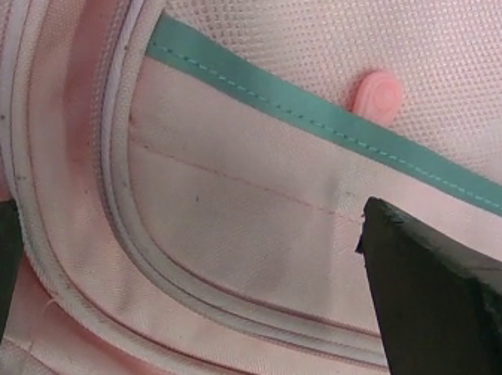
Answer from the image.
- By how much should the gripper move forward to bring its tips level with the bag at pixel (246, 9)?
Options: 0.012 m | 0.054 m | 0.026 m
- 0.026 m
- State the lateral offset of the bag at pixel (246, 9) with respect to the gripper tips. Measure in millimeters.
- 12 mm to the right.
